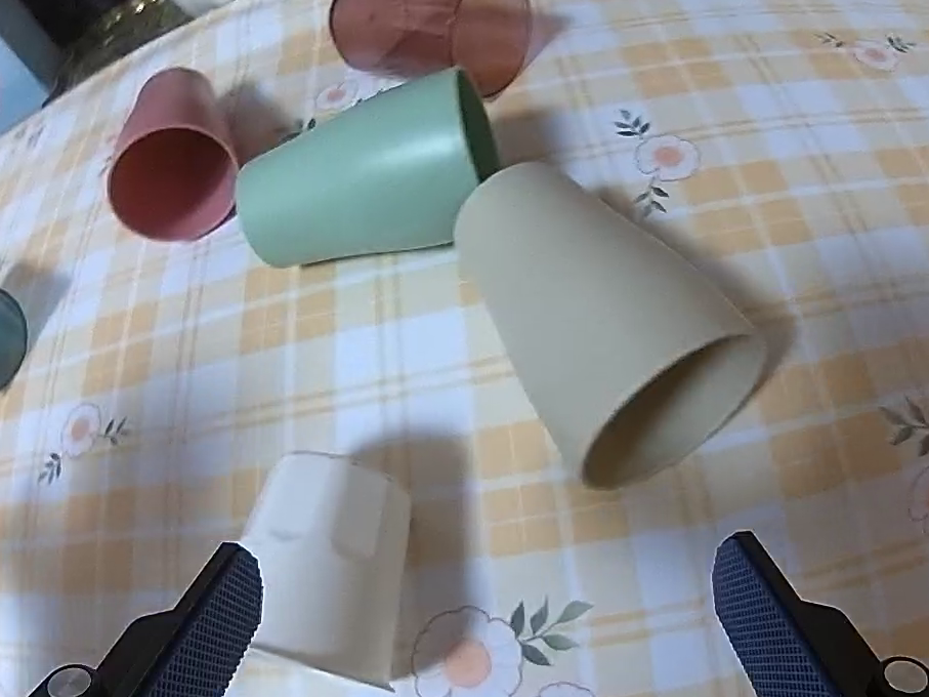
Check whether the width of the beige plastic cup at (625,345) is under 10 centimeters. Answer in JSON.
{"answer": true}
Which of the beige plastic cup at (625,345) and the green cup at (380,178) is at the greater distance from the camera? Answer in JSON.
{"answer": "green cup"}
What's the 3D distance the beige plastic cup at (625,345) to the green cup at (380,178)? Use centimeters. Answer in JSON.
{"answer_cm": 11.9}
